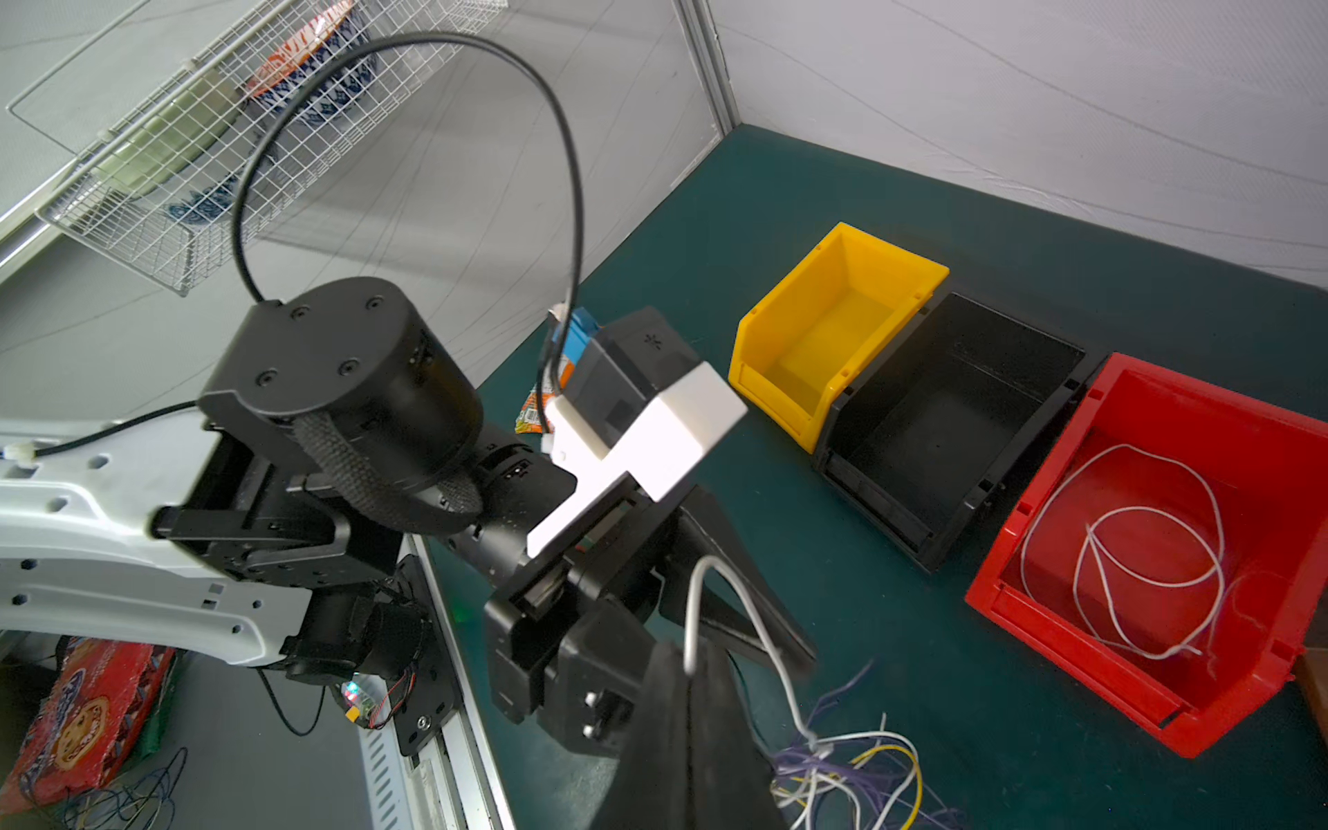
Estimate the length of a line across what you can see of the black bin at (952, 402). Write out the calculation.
Actual span ≈ 18.6 cm
Opposite edges: (863, 513), (1016, 320)
Span in the image = √((1016 − 863)² + (513 − 320)²) = 246 px
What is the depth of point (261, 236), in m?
0.52
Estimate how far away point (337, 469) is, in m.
0.17
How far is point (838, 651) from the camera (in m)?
0.36
